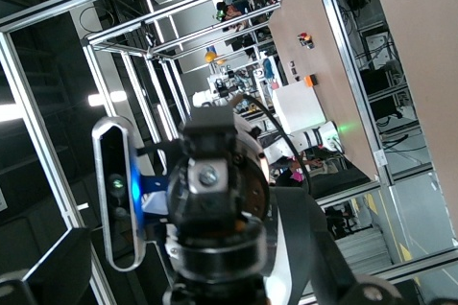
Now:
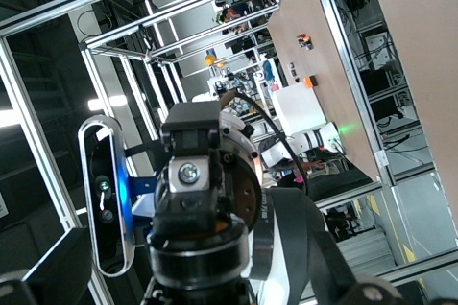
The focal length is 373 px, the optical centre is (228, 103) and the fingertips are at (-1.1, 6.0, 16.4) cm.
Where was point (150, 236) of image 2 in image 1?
[176, 233]
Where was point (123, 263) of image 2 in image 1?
[133, 258]
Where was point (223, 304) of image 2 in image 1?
[243, 297]
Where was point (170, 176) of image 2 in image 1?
[190, 178]
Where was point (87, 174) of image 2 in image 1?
[102, 172]
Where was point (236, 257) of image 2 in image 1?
[255, 255]
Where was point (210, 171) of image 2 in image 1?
[228, 173]
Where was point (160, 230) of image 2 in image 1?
[185, 228]
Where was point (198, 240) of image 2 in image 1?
[220, 238]
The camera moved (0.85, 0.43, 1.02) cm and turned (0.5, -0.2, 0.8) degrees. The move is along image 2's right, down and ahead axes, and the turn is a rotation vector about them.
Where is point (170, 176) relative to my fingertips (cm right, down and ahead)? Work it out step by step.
Match in image 1: (190, 178)
Lens distortion: small
With the camera's turn undone = (190, 178) rotated by (-0.5, 0.2, -0.8) degrees = (192, 182)
Disparity in x = 192 - 170 = 22 px
Pixels from centre = 192 - 228 = -36 px
Depth = (focal length × move right - pixels from centre × move ahead) / disparity = (373 × 0.85 - (-36) × 1.02) / 22 = (317.05 - (-36.72)) / 22 = 353.77 / 22 = 16.1 cm
Right of the camera = (x - centre x) × depth / focal length = (170 - 228) × 16.1 / 373 = -2.5 cm
Down from the camera = (y - centre y) × depth / focal length = (176 - 103) × 16.1 / 373 = 3.2 cm
Offset = (right, down, depth) - fingertips = (-2.5, 3.2, 16.1) - (-1.1, 6.0, 16.4) = (-1.4, -2.8, -0.3) cm
Between the fingers? no
